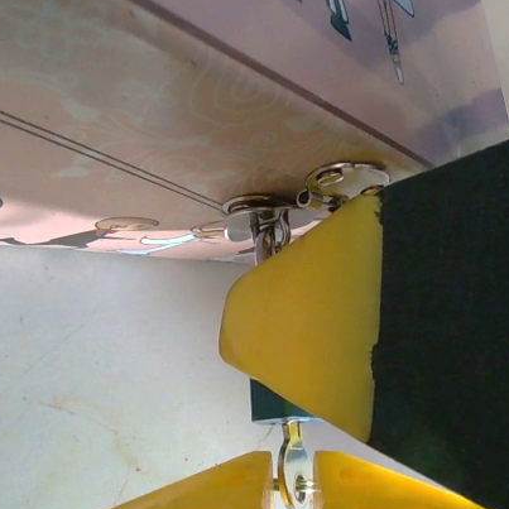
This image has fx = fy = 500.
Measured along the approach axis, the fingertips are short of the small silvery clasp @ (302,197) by 31 mm.
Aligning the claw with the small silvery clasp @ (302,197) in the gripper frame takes 2 mm right and 45 mm up.
